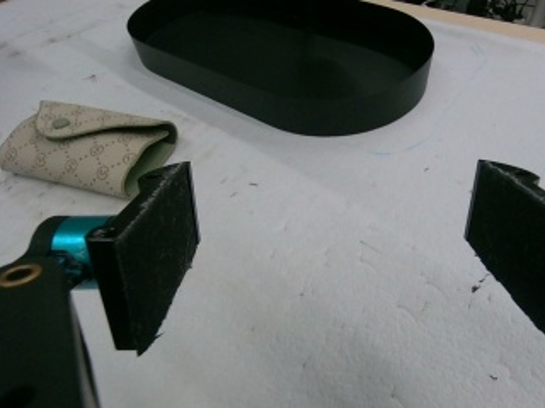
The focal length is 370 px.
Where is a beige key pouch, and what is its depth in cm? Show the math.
Position in the image: (89, 148)
Edge pixels: (11, 134), (164, 162)
Span in pixels = sqrt((164 - 11)^2 + (162 - 134)^2) = 156 px
Physical span ≈ 10.2 cm
Depth = focal length * physical span / span in pixels = 370 * 10.2 / 156 = 24.2 cm
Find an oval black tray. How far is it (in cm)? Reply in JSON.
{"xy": [314, 63], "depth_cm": 32.0}
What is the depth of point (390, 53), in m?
0.32
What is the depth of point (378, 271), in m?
0.18
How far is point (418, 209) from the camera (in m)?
0.20
